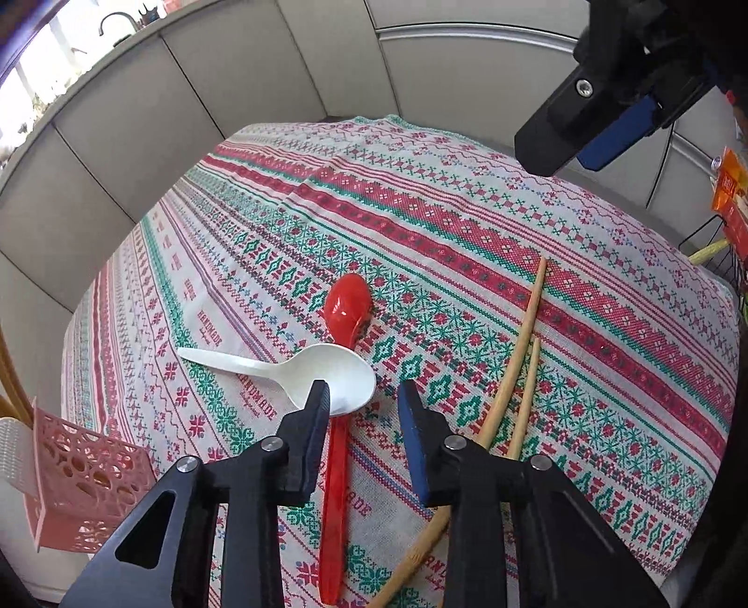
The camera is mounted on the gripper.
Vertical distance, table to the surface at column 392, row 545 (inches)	0
